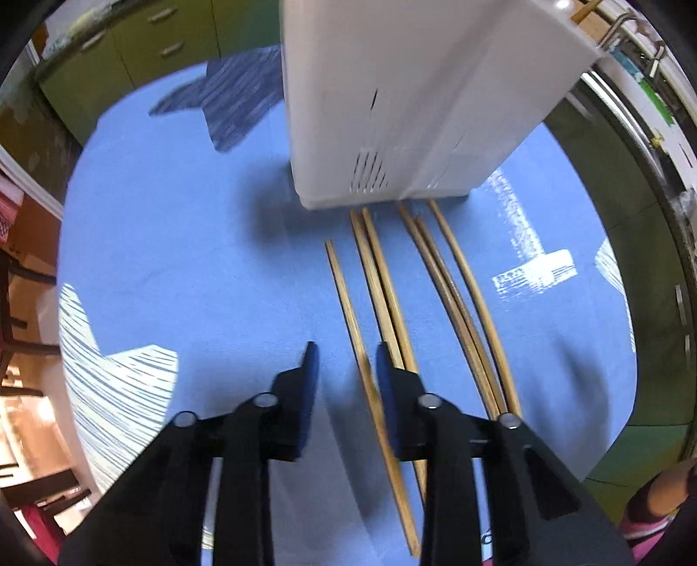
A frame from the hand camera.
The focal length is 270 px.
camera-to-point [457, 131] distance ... 0.11 meters
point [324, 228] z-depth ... 0.17 meters
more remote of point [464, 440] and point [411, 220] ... point [411, 220]
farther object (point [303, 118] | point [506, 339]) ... point [506, 339]
